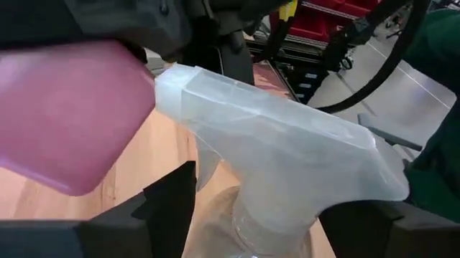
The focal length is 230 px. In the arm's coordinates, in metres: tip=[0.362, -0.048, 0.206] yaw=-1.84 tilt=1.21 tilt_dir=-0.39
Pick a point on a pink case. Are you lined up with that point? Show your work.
Pink case: at (77, 95)
Spot straight below the gripper: below the image
Error right in the image ≈ -0.085 m
Error up in the image ≈ 0.019 m
Image right, in the arm's axes = (cos(yaw), sin(yaw)) = (cos(-1.84), sin(-1.84)) = (-0.266, -0.964)
Image up, in the arm's axes = (-sin(yaw), cos(yaw)) = (0.964, -0.266)
Move = error right × image right + error up × image up = -0.085 × (-0.266, -0.964) + 0.019 × (0.964, -0.266) = (0.041, 0.077) m
New position = tip + move = (0.362, -0.048) + (0.041, 0.077) = (0.403, 0.029) m
Length of the move = √(0.041² + 0.077²) = 0.087 m
Lined up (within 0.02 m)? 0.087 ≥ 0.02, so no
